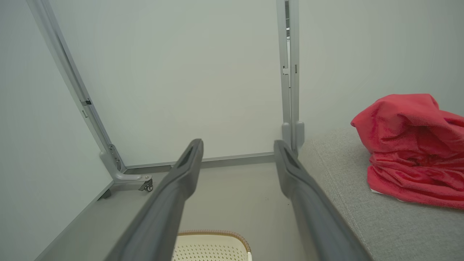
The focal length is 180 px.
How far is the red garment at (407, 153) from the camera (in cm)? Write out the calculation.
Real span: about 16.3 cm
Opposite edges: (407, 94), (407, 201)
Span in the image = 201 - 94 = 107 px
Distance = focal length * real span / span in the image = 180 * 16.3 / 107 = 27.4 cm
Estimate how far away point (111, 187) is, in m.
0.980
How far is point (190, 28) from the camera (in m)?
0.727
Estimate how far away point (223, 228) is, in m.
0.658
